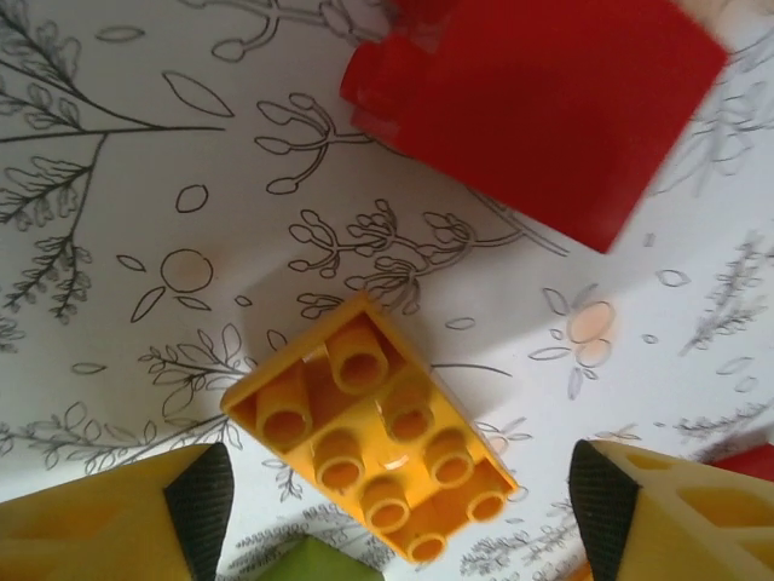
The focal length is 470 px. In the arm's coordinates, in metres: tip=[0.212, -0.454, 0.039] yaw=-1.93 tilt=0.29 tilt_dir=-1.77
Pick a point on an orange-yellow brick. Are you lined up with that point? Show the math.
Orange-yellow brick: pixel (369, 442)
Spot straight below the gripper: (399, 461)
Offset right in the image: about -0.006 m
Offset up in the image: about 0.006 m
Image right, in the arm's axes = (cos(yaw), sin(yaw)) = (cos(-1.93), sin(-1.93)) = (-0.352, -0.936)
Image up, in the arm's axes = (-sin(yaw), cos(yaw)) = (0.936, -0.352)
Move = offset right * image right + offset up * image up = -0.006 * (-0.352, -0.936) + 0.006 * (0.936, -0.352) = (0.008, 0.004) m
New position = tip + move = (0.212, -0.454) + (0.008, 0.004) = (0.220, -0.450) m
Length of the move = sqrt(0.008^2 + 0.004^2) = 0.009 m
Lined up (within 0.02 m)? 0.009 < 0.02, so yes
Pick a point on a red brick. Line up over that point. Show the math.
Red brick: pixel (544, 109)
Spot straight below the gripper: (399, 461)
Offset right in the image: about 0.016 m
Offset up in the image: about 0.066 m
Image right, in the arm's axes = (cos(yaw), sin(yaw)) = (cos(-1.93), sin(-1.93)) = (-0.352, -0.936)
Image up, in the arm's axes = (-sin(yaw), cos(yaw)) = (0.936, -0.352)
Move = offset right * image right + offset up * image up = 0.016 * (-0.352, -0.936) + 0.066 * (0.936, -0.352) = (0.056, -0.038) m
New position = tip + move = (0.212, -0.454) + (0.056, -0.038) = (0.268, -0.492) m
Length of the move = sqrt(0.056^2 + (-0.038)^2) = 0.068 m
Lined up before the move (within 0.02 m)? 0.068 >= 0.02, so no
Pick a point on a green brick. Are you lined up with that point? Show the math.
Green brick: pixel (317, 559)
Spot straight below the gripper: (399, 461)
Offset right in the image: about -0.017 m
Offset up in the image: about -0.042 m
Image right, in the arm's axes = (cos(yaw), sin(yaw)) = (cos(-1.93), sin(-1.93)) = (-0.352, -0.936)
Image up, in the arm's axes = (-sin(yaw), cos(yaw)) = (0.936, -0.352)
Move = offset right * image right + offset up * image up = -0.017 * (-0.352, -0.936) + (-0.042) * (0.936, -0.352) = (-0.033, 0.031) m
New position = tip + move = (0.212, -0.454) + (-0.033, 0.031) = (0.179, -0.423) m
Length of the move = sqrt((-0.033)^2 + 0.031^2) = 0.045 m
Lined up (within 0.02 m)? 0.045 >= 0.02, so no
